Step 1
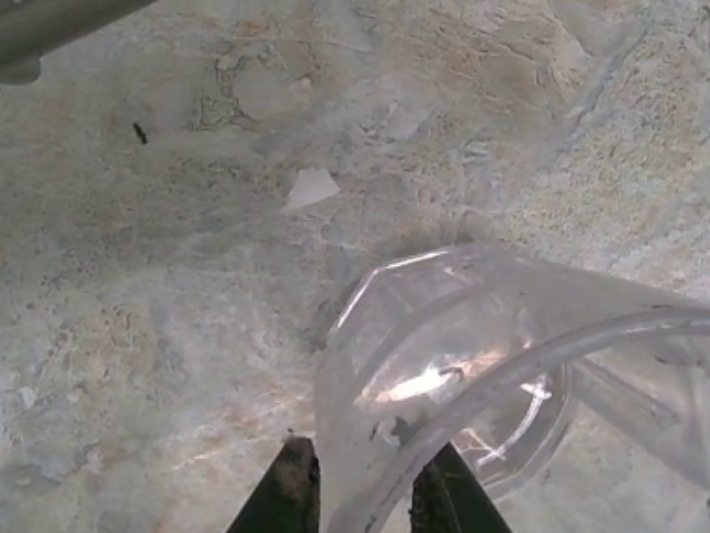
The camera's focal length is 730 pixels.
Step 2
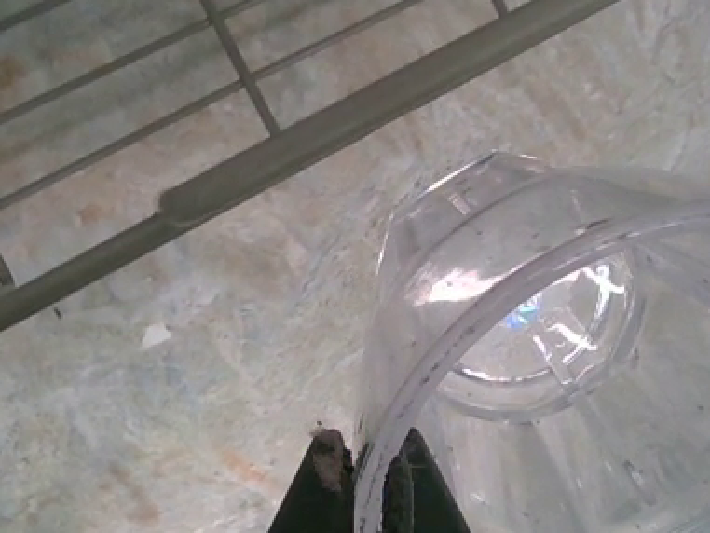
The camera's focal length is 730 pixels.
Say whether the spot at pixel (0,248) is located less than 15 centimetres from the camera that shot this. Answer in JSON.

{"estimate": false}

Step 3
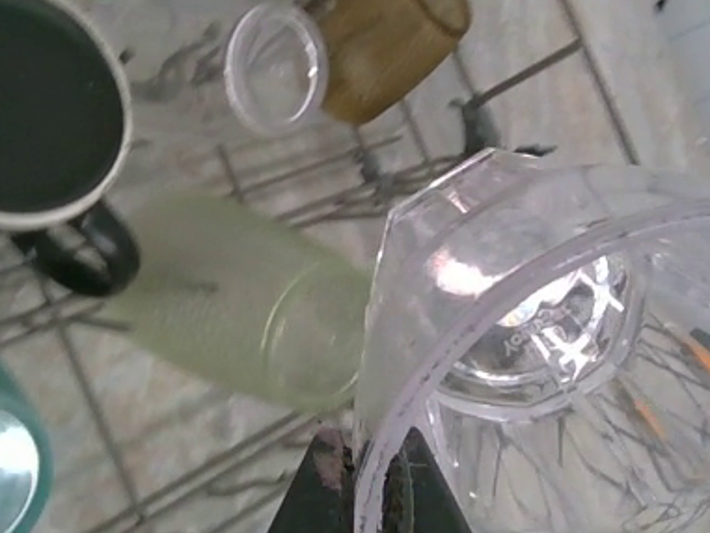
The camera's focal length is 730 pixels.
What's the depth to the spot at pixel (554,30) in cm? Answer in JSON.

{"estimate_cm": 62.8}

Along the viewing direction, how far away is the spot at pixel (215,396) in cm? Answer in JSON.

{"estimate_cm": 38.8}

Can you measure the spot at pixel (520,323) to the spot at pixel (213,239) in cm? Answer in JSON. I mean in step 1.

{"estimate_cm": 7.4}

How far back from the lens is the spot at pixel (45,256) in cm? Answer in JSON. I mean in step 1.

{"estimate_cm": 15.6}

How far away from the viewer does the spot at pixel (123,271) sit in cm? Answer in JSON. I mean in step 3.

{"estimate_cm": 27.6}

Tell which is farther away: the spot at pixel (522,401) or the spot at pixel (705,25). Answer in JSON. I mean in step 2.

{"estimate": "spot at pixel (705,25)"}

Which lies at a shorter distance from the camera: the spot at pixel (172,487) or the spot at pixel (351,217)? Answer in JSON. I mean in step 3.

{"estimate": "spot at pixel (172,487)"}

